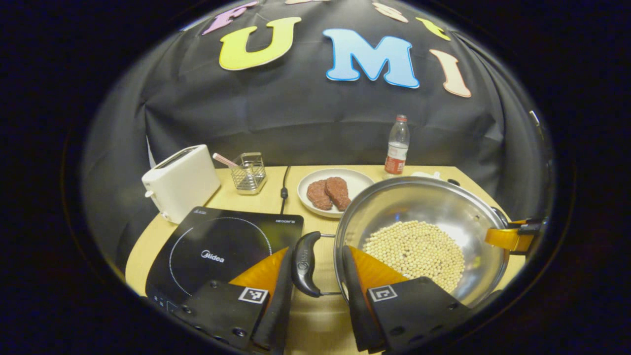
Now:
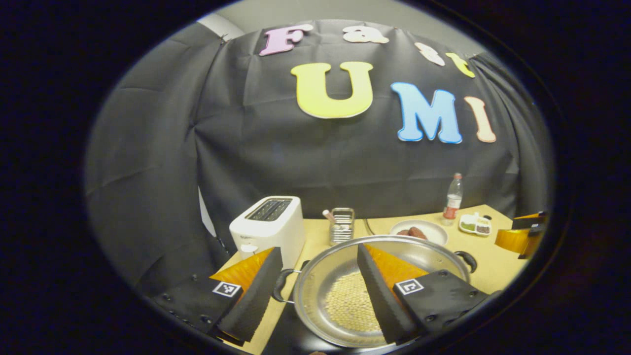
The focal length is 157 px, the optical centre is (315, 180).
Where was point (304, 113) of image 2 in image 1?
[223, 70]
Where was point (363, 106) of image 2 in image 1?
[280, 52]
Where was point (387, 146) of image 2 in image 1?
[313, 87]
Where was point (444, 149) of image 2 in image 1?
[393, 93]
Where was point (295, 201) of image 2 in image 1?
[199, 148]
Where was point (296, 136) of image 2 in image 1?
[215, 91]
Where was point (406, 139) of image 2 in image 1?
[337, 79]
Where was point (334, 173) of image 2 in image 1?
[251, 120]
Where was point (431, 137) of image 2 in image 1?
[372, 77]
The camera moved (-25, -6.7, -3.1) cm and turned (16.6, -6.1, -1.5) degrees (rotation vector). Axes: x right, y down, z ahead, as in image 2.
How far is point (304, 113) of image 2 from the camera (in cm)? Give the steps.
Same point in image 1: (223, 70)
Lens distortion: too large to triangulate
Depth by eye: about 56.0 cm
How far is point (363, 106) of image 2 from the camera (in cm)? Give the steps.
Same point in image 1: (280, 52)
Lens distortion: too large to triangulate
Depth by eye: about 53.8 cm
